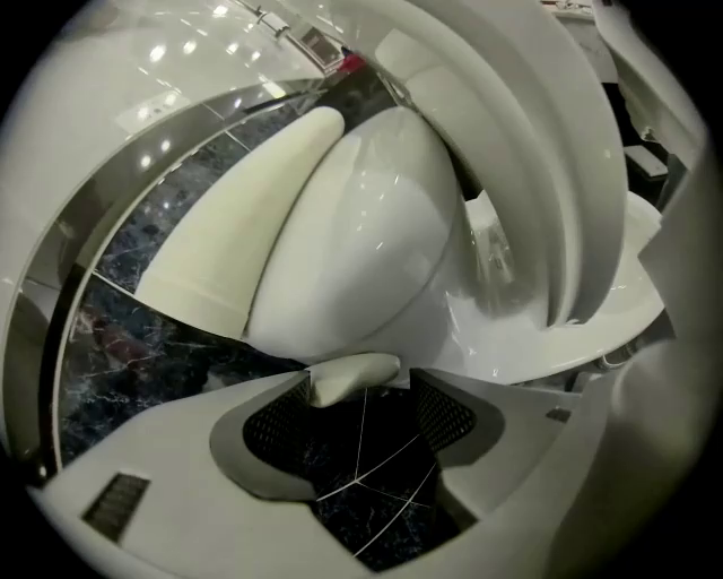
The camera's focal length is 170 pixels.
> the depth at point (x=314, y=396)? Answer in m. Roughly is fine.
~0.09 m
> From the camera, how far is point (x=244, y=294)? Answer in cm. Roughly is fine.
~10 cm
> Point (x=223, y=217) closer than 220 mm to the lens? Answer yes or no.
yes
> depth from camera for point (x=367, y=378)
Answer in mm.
~86 mm
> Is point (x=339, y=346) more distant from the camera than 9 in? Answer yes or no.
no
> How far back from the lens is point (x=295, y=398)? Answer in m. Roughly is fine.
~0.07 m
